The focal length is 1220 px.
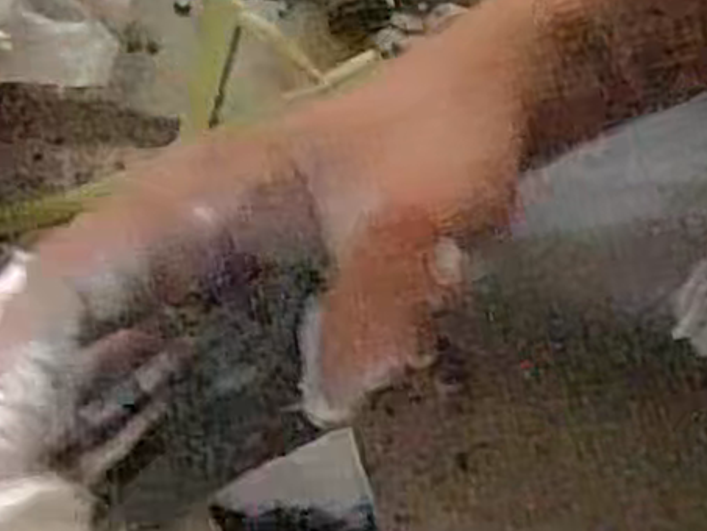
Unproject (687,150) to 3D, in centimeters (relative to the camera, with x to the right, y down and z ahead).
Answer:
(11.0, -3.9, 42.1)

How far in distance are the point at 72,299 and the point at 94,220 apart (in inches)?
14.58

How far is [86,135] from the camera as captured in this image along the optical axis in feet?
2.028

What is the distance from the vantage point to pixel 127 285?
245 mm

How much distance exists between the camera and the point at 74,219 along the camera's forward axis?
59.5 cm

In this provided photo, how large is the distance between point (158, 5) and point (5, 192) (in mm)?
147

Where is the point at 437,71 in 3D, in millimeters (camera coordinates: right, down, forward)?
(20, -46, 288)

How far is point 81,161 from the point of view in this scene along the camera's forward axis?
61.0cm

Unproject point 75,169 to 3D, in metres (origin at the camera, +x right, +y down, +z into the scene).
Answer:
(-0.140, -0.048, 0.607)

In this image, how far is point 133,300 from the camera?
0.247 metres

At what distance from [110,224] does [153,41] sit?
119 mm

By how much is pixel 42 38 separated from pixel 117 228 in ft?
0.477

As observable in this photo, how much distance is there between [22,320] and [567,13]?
0.500ft

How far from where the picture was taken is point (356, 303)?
0.867ft

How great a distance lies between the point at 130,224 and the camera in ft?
1.987

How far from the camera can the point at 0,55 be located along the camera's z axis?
1.565 ft

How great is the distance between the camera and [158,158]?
2.029 ft
